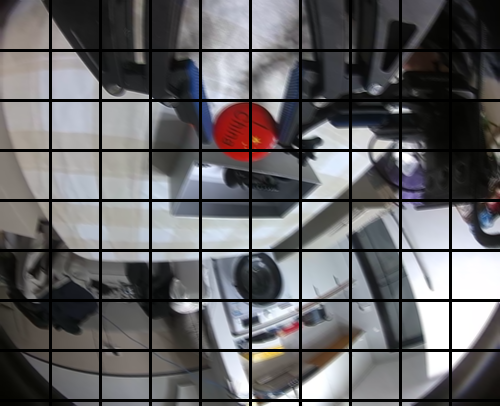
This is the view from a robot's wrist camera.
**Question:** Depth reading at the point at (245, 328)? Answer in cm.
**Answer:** 114.3

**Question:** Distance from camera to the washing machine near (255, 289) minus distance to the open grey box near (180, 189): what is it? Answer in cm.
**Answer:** 121.7

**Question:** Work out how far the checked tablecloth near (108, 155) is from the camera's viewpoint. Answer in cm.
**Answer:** 19.0

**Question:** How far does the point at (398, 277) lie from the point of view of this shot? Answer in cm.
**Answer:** 152.4

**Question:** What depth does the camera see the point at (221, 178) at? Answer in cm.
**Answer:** 28.8

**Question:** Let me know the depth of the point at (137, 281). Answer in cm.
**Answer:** 93.7

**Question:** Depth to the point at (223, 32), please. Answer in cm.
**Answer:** 12.4

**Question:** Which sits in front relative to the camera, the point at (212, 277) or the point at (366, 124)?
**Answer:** point at (366, 124)

